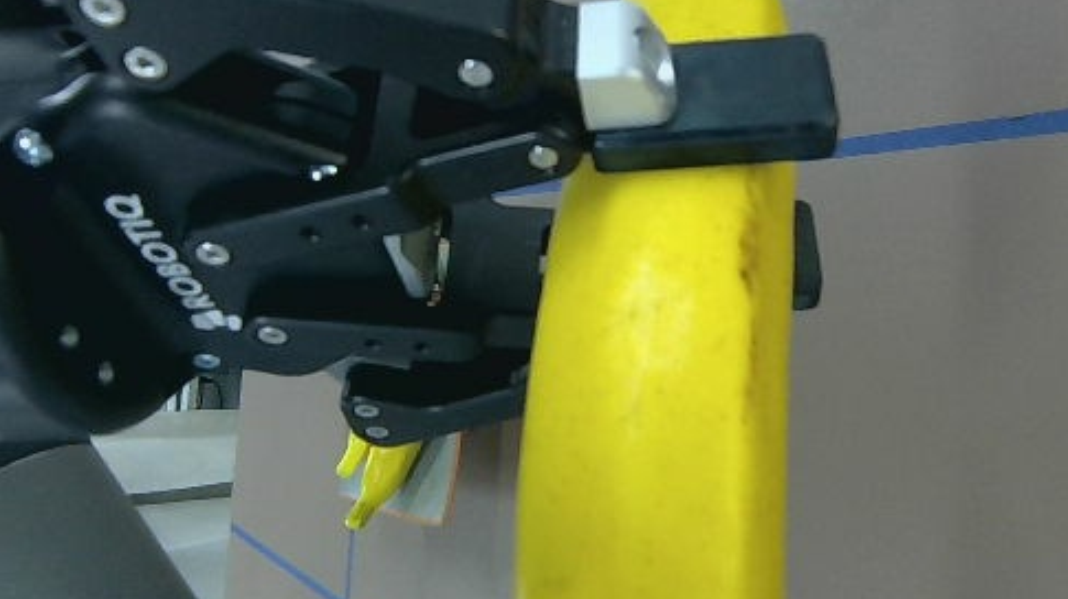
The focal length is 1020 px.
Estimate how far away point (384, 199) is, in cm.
16.3
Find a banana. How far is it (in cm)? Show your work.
Pixel: (652, 472)
Opposite edges: (523, 460), (785, 466)
Size in pixels = √((785 − 523)² + (466 − 460)²) = 262 px
Actual size ≈ 3.9 cm
Distance from the camera = focal length × actual size ÷ size in pixels = 1020 × 3.9 ÷ 262 = 15.2 cm
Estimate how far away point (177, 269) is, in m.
0.191
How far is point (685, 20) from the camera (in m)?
0.177
